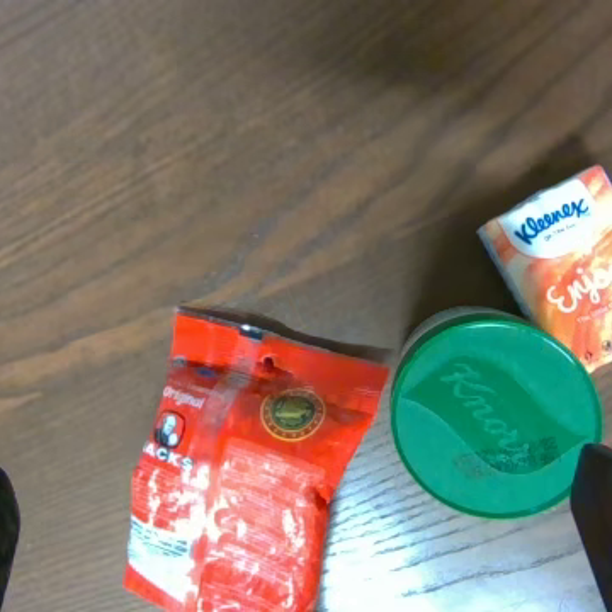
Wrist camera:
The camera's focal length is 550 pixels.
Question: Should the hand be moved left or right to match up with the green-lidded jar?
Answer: Right

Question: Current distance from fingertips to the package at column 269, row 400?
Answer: 16.4cm

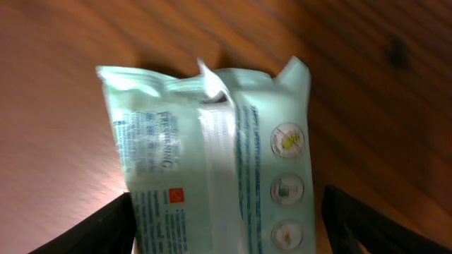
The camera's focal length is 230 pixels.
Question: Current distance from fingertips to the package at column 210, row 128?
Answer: 3.6cm

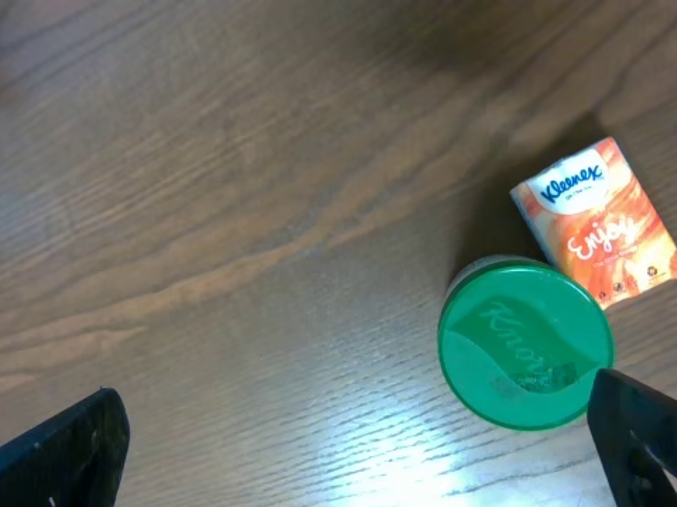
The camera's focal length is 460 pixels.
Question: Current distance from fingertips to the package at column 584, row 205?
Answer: 17.5cm

